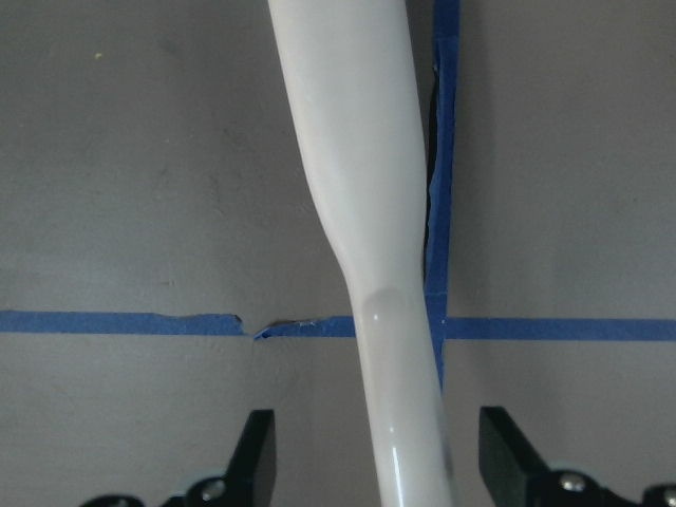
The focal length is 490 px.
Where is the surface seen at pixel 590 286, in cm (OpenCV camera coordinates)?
(10.5, 1.3, 20.5)

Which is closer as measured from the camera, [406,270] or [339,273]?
[406,270]

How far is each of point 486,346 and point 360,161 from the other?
0.365ft

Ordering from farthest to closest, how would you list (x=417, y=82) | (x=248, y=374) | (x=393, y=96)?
(x=248, y=374) > (x=417, y=82) > (x=393, y=96)

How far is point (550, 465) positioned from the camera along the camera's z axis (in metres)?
0.22

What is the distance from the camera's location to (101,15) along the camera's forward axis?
0.619 feet

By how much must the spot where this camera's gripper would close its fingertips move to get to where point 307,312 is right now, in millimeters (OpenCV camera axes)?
(-26, -33, 51)

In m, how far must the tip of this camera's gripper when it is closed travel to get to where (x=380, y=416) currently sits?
0.02

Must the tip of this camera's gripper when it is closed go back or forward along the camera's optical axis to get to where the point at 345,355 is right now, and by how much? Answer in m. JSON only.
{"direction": "forward", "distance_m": 0.055}

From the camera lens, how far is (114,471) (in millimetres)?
232

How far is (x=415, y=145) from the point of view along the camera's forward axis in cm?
14.7

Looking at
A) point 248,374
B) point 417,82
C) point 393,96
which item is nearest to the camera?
point 393,96

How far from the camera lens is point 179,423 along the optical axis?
225mm

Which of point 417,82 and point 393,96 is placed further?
point 417,82

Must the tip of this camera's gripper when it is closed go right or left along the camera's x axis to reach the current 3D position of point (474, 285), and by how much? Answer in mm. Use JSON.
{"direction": "right", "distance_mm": 45}

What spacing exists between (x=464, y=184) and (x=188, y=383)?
14.8cm

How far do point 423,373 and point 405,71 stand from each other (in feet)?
0.30

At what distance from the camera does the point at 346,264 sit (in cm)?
15.4

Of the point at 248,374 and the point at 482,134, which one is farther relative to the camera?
the point at 248,374

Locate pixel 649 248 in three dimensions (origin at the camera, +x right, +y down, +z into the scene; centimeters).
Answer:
(12.7, -0.3, 20.1)

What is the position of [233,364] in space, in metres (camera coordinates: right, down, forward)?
(-0.047, 0.049, 0.218)

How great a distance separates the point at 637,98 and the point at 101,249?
22.5cm

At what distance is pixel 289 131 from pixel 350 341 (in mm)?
92

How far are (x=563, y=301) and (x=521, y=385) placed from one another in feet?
0.14

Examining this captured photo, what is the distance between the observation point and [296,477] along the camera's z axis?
0.23m

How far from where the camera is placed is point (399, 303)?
14.8 centimetres

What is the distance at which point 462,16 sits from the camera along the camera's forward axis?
184 mm
